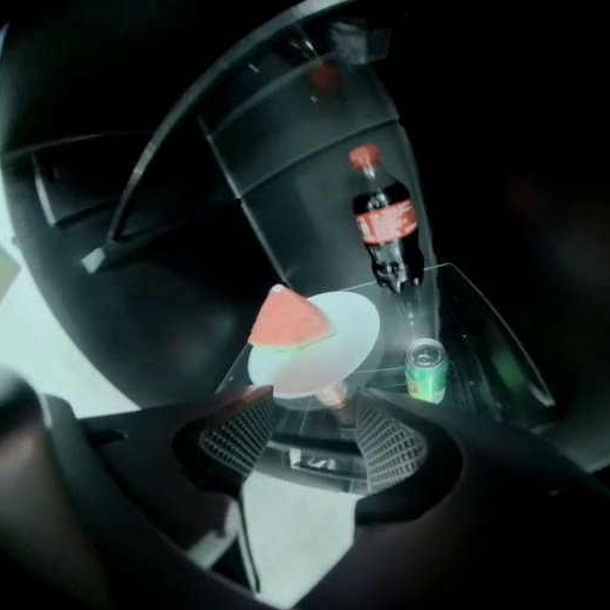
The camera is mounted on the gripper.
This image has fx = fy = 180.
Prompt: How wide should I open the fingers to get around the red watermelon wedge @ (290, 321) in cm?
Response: 7.0 cm

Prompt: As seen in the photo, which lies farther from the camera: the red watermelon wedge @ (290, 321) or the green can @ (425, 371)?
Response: the green can

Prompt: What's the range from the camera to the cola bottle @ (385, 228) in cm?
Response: 16.2 cm

